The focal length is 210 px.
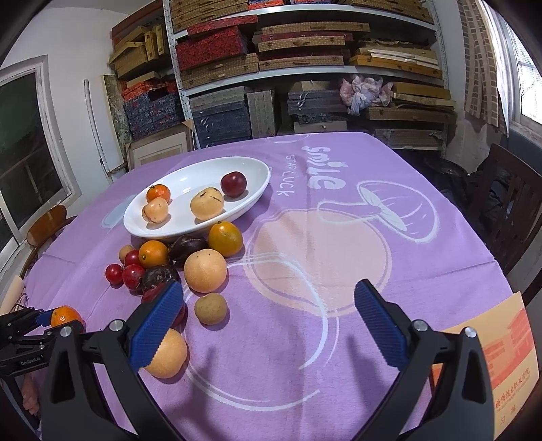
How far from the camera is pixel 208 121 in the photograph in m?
1.290

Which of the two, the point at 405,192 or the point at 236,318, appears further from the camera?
the point at 405,192

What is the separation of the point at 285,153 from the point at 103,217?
489mm

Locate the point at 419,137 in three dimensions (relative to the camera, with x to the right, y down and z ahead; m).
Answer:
(1.018, -0.571, 1.026)

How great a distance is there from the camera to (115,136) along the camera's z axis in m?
1.247

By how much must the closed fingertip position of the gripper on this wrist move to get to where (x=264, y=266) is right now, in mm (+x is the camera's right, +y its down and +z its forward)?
(-4, 8, 81)

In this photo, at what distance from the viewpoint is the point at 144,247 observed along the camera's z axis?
208 mm

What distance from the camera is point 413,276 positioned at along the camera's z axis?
0.538 ft

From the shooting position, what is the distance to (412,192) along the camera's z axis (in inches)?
11.12

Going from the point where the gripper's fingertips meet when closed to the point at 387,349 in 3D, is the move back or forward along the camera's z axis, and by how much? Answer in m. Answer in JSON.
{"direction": "back", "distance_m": 0.064}

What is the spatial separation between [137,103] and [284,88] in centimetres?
118.4

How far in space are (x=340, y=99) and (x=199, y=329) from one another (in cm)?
137.8

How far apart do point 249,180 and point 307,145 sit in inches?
10.57

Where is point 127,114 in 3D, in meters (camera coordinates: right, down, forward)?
(-1.186, -0.924, 1.292)

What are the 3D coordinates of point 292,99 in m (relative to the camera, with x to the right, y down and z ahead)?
(0.162, -0.783, 1.146)

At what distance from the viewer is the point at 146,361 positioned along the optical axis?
0.060m

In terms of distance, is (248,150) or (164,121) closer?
(248,150)

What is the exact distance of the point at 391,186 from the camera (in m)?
0.305

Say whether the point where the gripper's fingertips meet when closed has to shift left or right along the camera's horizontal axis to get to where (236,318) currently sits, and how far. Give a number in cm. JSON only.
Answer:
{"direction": "left", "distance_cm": 2.8}

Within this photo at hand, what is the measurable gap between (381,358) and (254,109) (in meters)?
1.421

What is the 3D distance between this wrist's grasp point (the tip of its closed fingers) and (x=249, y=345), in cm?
6.3

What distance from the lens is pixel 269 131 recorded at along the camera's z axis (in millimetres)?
1322

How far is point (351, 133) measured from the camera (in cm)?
60.6

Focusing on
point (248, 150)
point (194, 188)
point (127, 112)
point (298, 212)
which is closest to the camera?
point (298, 212)

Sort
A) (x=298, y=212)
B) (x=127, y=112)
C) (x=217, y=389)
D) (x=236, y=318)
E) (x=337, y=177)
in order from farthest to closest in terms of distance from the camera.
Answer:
(x=127, y=112) > (x=337, y=177) > (x=298, y=212) > (x=236, y=318) > (x=217, y=389)

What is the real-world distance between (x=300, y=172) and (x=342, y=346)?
1.040ft

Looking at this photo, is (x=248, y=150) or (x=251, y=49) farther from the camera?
(x=251, y=49)
